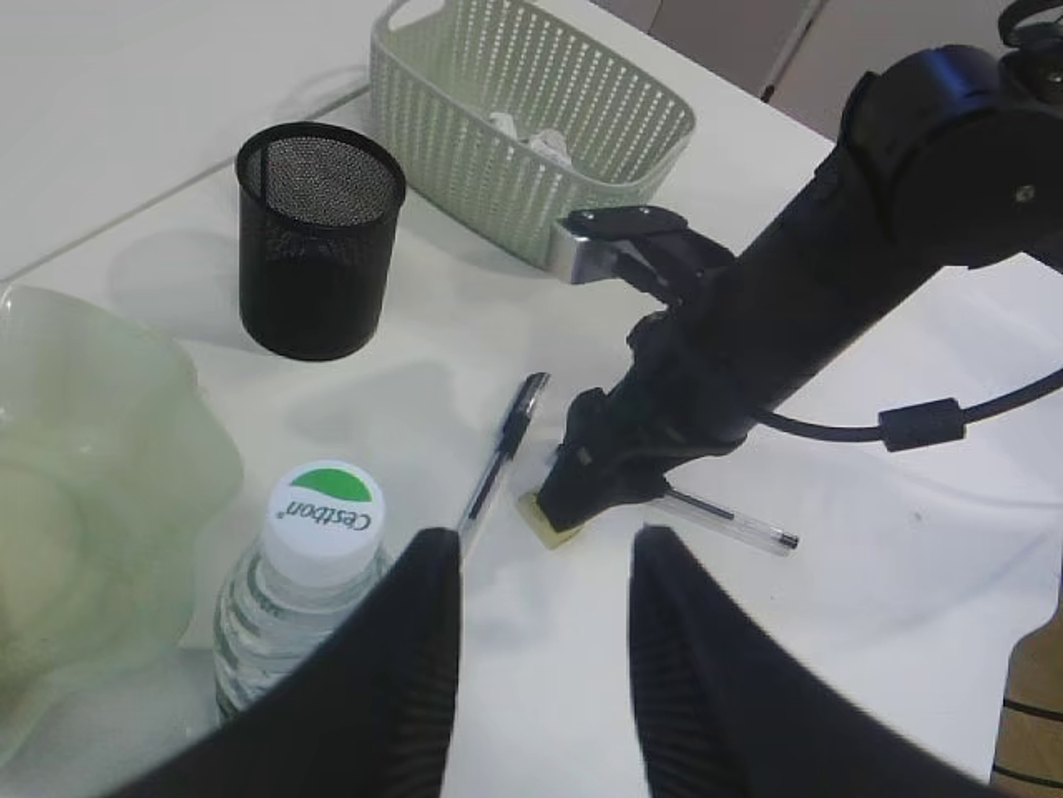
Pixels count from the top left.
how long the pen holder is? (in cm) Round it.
Roughly 13 centimetres
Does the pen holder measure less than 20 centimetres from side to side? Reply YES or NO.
YES
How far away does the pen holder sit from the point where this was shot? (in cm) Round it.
Roughly 40 centimetres
